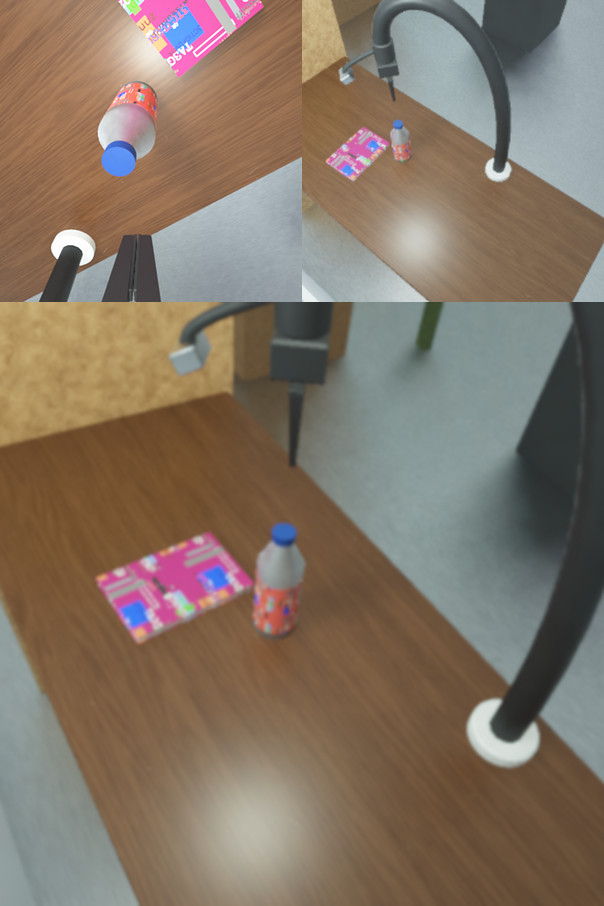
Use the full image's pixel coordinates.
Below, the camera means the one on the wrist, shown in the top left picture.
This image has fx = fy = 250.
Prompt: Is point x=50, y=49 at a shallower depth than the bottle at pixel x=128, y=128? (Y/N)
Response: N.

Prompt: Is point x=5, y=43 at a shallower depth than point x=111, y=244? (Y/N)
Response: Y.

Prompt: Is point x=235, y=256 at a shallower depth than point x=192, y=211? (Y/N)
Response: N.

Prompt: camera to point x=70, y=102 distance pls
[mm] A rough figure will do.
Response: 388 mm.

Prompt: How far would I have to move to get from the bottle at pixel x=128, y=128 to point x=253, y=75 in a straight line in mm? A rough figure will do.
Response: 226 mm.

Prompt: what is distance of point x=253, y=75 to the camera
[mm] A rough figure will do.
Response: 357 mm.

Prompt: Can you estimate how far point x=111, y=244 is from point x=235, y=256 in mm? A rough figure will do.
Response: 1394 mm.

